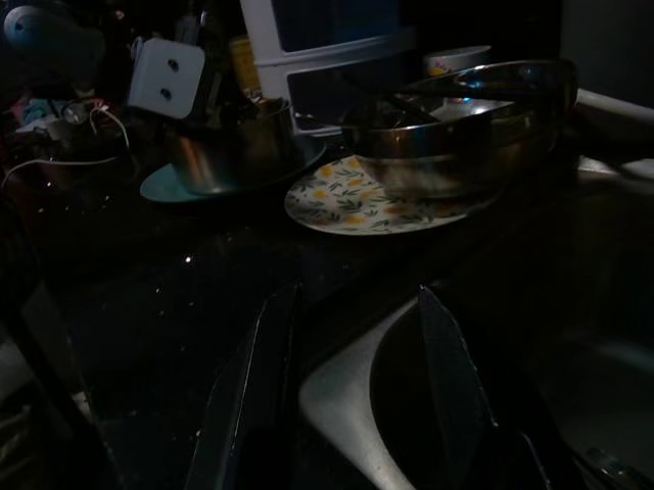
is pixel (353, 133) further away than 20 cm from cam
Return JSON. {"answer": true}
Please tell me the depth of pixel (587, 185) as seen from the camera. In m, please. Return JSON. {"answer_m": 0.377}
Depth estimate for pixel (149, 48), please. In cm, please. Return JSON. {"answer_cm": 27.0}
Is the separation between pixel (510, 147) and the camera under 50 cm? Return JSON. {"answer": true}
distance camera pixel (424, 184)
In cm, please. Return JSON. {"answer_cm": 28.9}
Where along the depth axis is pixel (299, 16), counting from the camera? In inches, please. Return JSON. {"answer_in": 21.6}
